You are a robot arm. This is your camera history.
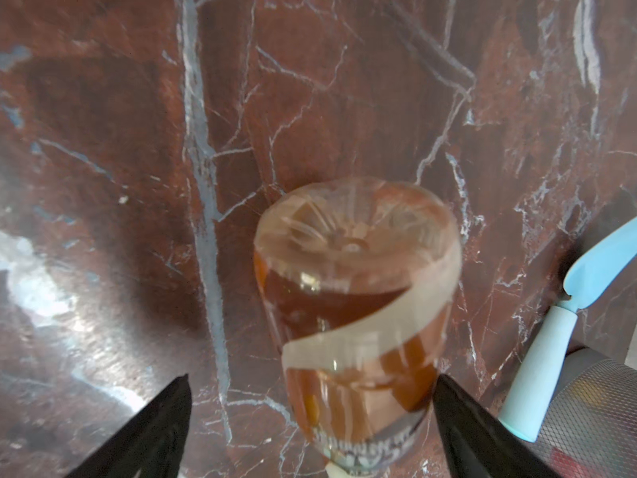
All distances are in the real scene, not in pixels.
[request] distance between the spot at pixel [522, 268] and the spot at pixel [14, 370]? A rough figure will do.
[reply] Going straight from the spot at pixel [522, 268] to the spot at pixel [14, 370] covers 276 mm.
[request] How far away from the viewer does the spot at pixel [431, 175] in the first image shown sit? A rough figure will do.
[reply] The distance between the lens and the spot at pixel [431, 175] in the first image shown is 137 mm.
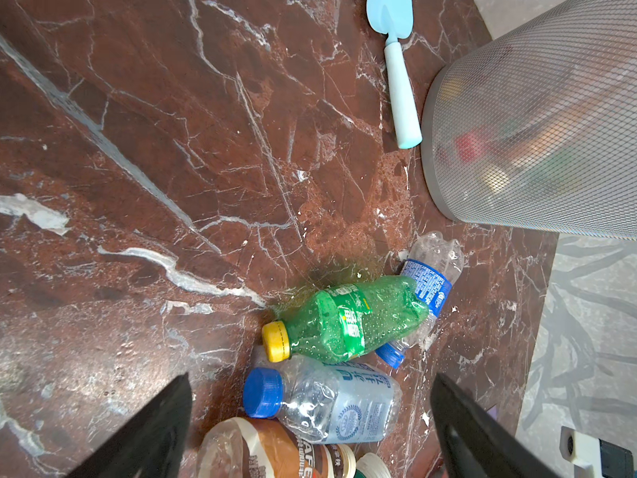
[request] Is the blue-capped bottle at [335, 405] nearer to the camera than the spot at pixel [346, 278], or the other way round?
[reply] Comparing how far the spot at pixel [346, 278] and the blue-capped bottle at [335, 405] are from the camera, the nearer is the blue-capped bottle at [335, 405].
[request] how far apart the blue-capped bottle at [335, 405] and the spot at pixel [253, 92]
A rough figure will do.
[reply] The actual distance between the blue-capped bottle at [335, 405] and the spot at pixel [253, 92] is close to 251 mm.
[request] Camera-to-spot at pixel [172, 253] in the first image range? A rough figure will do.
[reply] From the look of it, the spot at pixel [172, 253] in the first image is 96 mm from the camera.
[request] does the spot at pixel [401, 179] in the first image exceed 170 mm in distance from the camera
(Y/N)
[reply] N
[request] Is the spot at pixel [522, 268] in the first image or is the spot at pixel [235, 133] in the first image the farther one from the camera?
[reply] Out of the spot at pixel [522, 268] in the first image and the spot at pixel [235, 133] in the first image, the one further from the camera is the spot at pixel [522, 268] in the first image.
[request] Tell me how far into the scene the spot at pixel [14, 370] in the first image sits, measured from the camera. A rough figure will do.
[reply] The distance from the camera to the spot at pixel [14, 370] in the first image comes out to 85 mm.
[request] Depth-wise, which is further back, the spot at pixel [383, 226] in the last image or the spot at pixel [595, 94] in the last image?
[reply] Looking at the spot at pixel [383, 226] in the last image and the spot at pixel [595, 94] in the last image, the one further back is the spot at pixel [383, 226] in the last image.
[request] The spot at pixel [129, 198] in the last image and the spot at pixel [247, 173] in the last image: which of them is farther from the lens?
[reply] Between the spot at pixel [247, 173] in the last image and the spot at pixel [129, 198] in the last image, the one that lies farther from the camera is the spot at pixel [247, 173] in the last image.
